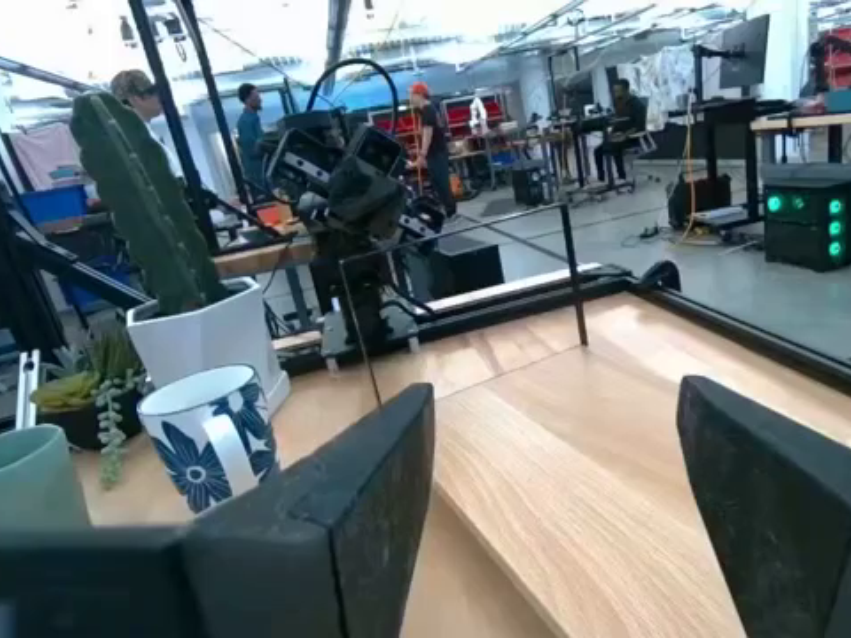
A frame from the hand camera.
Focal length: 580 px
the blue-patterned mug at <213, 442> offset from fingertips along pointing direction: 24 cm
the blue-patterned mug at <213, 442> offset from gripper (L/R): left 20 cm
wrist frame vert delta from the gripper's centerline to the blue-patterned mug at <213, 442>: down 16 cm
